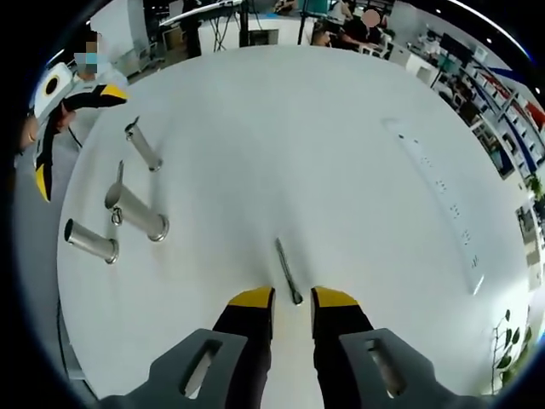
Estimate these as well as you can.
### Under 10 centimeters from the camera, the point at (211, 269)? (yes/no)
no

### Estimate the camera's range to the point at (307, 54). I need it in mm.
365 millimeters

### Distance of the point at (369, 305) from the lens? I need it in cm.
12.8 centimeters

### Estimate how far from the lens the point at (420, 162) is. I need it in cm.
21.0 centimeters

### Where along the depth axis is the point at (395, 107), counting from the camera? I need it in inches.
10.9 inches

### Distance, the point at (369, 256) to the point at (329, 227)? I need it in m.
0.047 meters

